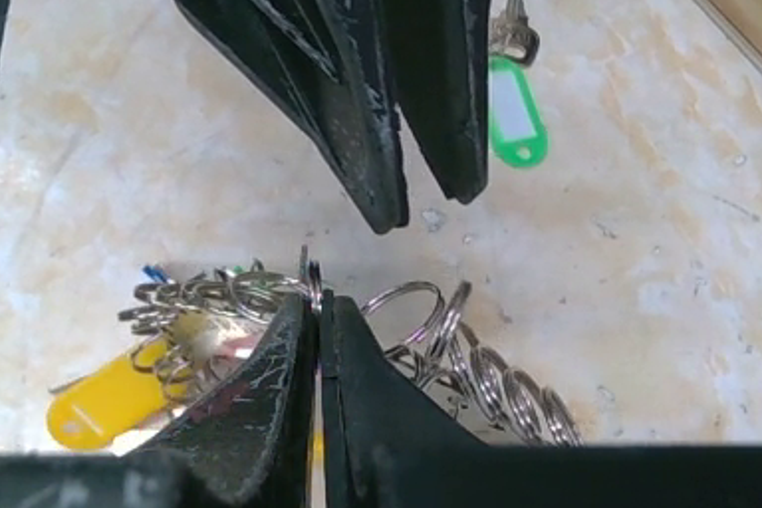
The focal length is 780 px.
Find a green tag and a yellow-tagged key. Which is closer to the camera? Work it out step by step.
Green tag: pixel (518, 137), depth ≈ 30.3 cm
Yellow-tagged key: pixel (114, 399), depth ≈ 24.0 cm
Compare the depths: 24.0 < 30.3
Closer to the camera: yellow-tagged key
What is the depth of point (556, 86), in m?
0.315
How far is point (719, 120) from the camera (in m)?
0.316
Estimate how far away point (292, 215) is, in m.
0.282
